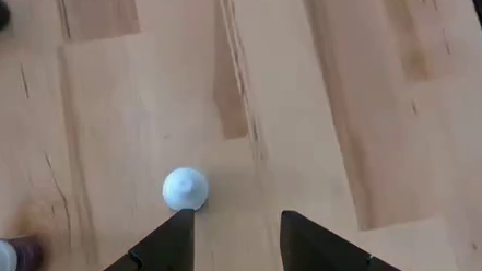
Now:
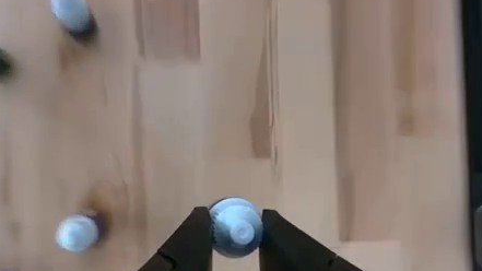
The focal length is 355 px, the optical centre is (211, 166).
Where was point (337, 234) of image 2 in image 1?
[356, 223]
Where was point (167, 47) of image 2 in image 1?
[98, 21]
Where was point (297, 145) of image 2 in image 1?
[280, 113]
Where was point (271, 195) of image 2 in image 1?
[256, 181]
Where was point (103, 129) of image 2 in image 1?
[28, 131]
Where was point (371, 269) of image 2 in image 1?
[411, 261]
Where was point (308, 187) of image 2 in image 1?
[305, 164]
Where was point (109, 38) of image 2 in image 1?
[26, 22]
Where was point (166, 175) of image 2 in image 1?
[115, 176]
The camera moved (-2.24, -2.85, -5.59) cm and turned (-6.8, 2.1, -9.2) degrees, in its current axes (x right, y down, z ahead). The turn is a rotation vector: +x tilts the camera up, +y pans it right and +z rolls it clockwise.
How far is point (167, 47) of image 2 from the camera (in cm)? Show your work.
In image 1: (98, 21)
Lens distortion: small
Without the rotation = (98, 21) rotated by (6.8, -2.1, 9.2) degrees = (106, -52)
Parallax in y = -52 − 47 = -99 px
Pixels from centre = -52 − 166 = -218 px
Depth = (focal length × move down − pixels from centre × move ahead) / parallax = (355 × (-2.85) − (-218) × (-5.59)) / (-99) = (-1011.75 − 1218.62) / (-99) = -2230.37 / (-99) = 22.5 cm
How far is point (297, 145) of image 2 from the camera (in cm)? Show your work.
In image 1: (280, 113)
Lens distortion: small
Without the rotation = (280, 113) rotated by (6.8, -2.1, 9.2) degrees = (279, 81)
Parallax in y = 81 − 145 = -64 px
Pixels from centre = 81 − 166 = -85 px
Depth = (focal length × move down − pixels from centre × move ahead) / parallax = (355 × (-2.85) − (-85) × (-5.59)) / (-64) = (-1011.75 − 475.15) / (-64) = -1486.9 / (-64) = 23.2 cm
